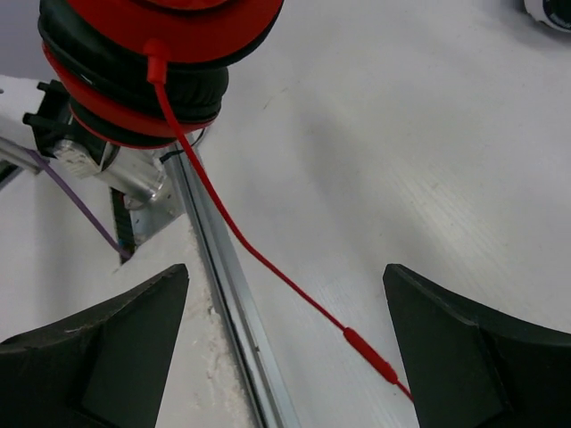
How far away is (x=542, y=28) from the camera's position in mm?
331

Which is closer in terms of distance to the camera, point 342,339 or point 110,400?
point 110,400

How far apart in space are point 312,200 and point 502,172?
17.6 centimetres

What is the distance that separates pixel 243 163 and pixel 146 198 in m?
0.151

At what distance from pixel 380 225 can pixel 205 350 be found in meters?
0.213

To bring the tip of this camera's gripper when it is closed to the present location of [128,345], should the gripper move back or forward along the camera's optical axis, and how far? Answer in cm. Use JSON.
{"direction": "back", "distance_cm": 5.4}

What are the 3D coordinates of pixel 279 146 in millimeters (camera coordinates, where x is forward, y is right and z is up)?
(429, -13, 85)

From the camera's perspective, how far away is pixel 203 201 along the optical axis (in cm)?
45.5

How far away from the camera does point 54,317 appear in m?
0.495

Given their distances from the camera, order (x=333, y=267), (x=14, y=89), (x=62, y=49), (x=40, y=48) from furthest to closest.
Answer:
(x=40, y=48)
(x=14, y=89)
(x=333, y=267)
(x=62, y=49)

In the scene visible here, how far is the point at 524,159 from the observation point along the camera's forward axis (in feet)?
0.952

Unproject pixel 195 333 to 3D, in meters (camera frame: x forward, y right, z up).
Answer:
(0.368, -0.099, -0.123)

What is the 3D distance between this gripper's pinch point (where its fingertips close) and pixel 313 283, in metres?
0.192

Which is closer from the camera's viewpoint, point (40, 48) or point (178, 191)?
point (178, 191)

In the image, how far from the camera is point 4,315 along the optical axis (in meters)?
0.561

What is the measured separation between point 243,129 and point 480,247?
32.4 centimetres

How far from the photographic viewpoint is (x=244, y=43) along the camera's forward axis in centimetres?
12.8

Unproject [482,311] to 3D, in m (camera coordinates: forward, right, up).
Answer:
(0.094, 0.052, -0.026)

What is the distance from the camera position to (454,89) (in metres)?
0.348

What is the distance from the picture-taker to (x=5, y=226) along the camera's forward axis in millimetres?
683

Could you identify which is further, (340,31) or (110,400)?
(340,31)

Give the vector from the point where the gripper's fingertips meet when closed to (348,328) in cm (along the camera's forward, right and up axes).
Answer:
(14.7, 5.1, -7.1)

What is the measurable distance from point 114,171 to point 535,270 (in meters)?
0.454

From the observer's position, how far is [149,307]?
0.109 metres

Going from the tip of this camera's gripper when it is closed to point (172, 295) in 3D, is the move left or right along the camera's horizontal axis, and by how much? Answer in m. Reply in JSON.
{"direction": "left", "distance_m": 0.042}

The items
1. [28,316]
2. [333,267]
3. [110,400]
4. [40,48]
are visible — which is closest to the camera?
[110,400]

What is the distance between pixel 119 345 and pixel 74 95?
0.405 ft
